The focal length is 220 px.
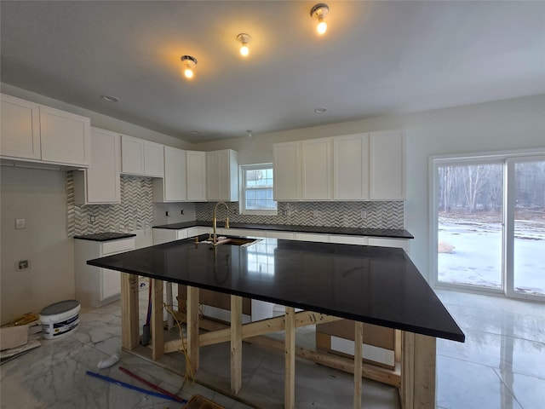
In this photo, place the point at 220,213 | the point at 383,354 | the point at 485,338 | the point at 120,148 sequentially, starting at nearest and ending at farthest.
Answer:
the point at 383,354 < the point at 485,338 < the point at 120,148 < the point at 220,213

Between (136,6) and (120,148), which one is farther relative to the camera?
(120,148)

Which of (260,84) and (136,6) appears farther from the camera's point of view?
(260,84)

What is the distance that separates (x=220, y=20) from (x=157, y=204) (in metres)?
3.38

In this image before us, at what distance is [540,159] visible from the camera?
109 inches

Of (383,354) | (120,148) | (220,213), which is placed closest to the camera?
(383,354)

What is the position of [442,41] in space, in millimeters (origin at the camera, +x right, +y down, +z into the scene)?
(1343, -1289, 1716)

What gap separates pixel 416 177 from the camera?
323 cm

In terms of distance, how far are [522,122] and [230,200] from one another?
4.40m

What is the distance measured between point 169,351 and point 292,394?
1.12 metres

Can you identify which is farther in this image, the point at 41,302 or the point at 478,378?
the point at 41,302

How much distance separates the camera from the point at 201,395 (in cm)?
147

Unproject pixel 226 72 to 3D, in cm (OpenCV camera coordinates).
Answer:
(-45, -130, 214)

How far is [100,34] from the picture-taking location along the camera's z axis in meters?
1.64

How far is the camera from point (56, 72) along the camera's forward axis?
6.90 ft

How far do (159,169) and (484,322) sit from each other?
4.88 metres

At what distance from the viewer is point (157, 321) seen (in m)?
1.81

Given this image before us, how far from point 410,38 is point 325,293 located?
2.02 metres

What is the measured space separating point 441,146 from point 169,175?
438cm

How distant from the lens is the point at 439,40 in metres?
1.71

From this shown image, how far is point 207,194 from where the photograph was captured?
4.49 m

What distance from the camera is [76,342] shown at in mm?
2094

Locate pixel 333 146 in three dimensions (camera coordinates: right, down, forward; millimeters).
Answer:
(946, -893, 3371)
